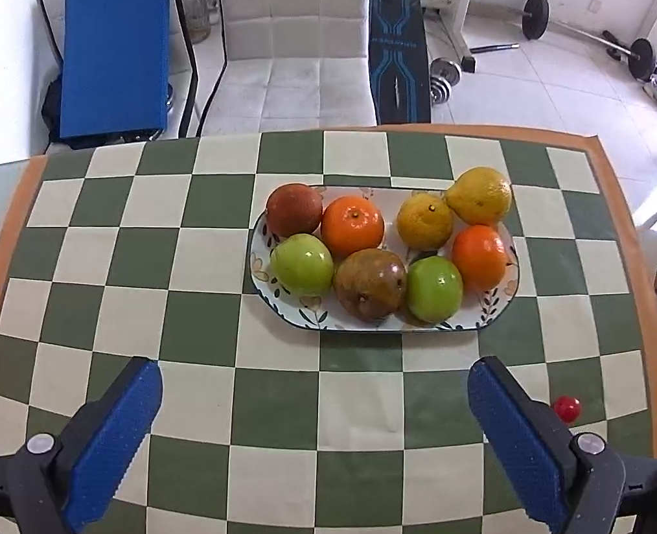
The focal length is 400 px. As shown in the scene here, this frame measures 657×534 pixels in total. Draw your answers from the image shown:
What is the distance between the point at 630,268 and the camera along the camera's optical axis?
0.413 meters

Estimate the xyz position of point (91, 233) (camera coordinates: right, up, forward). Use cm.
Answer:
(-28.4, 3.7, 41.5)

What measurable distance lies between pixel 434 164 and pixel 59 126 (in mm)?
964

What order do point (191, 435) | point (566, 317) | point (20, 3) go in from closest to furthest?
point (191, 435), point (566, 317), point (20, 3)

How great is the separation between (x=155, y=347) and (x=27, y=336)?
6.85 inches

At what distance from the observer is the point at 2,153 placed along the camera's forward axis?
689mm

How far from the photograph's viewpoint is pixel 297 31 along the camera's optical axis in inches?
36.25

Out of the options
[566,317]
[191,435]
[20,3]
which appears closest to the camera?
[191,435]

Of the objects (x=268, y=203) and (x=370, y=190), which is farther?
(x=370, y=190)

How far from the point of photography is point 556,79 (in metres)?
1.661

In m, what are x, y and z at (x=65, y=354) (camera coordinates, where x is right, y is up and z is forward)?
(-0.282, -0.099, 0.354)

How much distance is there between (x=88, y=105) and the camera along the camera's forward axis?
2.571 ft

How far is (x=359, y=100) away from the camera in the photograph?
917 mm

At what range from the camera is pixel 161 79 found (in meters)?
0.797

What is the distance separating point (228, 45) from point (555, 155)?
0.876 meters

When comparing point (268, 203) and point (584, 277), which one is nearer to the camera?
point (268, 203)

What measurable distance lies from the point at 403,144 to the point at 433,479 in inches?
15.11

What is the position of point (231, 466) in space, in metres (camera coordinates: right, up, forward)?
(-0.086, -0.183, 0.322)

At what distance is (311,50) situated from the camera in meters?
0.969

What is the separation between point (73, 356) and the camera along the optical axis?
354 millimetres

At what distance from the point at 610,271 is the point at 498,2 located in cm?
216.6

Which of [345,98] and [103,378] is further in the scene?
[345,98]

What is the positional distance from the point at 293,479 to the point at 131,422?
0.277 metres
